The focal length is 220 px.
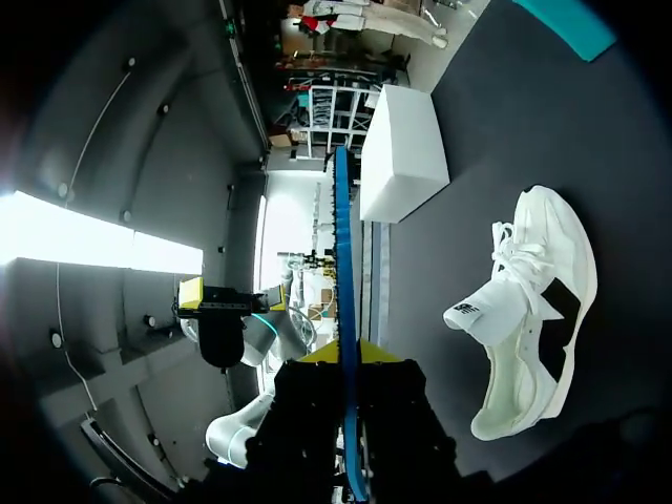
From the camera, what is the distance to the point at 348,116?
12.060 feet

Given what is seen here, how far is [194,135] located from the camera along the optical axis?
260.0 cm

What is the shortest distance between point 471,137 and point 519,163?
14.5cm

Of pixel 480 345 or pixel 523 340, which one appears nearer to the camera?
pixel 523 340

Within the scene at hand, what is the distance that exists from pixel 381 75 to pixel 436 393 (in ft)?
11.94

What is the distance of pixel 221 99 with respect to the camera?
8.276 ft

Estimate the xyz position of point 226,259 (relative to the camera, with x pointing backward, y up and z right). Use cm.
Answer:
(-446.3, -3.3, -283.6)

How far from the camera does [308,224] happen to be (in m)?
4.59

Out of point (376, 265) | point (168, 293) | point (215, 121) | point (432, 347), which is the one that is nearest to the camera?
point (432, 347)

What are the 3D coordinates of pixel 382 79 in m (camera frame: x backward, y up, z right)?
(-2.432, 2.634, 0.467)

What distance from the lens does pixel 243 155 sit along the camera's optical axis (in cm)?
427.4

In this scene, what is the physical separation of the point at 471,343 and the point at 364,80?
11.501 ft

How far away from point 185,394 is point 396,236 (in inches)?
165.34

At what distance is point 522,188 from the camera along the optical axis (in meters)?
0.24

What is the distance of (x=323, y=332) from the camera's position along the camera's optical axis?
14.437 feet

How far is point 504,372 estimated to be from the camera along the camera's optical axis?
18.3 cm

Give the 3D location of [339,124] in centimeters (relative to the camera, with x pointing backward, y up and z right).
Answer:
(-376.8, 263.4, -22.1)

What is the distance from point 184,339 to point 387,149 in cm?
342.2

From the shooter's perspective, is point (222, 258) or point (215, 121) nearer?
point (215, 121)

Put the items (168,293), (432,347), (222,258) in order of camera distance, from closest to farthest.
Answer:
(432,347)
(168,293)
(222,258)

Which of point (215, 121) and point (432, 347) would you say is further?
point (215, 121)

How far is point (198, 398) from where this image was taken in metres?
2.81

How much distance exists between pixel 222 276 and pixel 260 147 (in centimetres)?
309.2
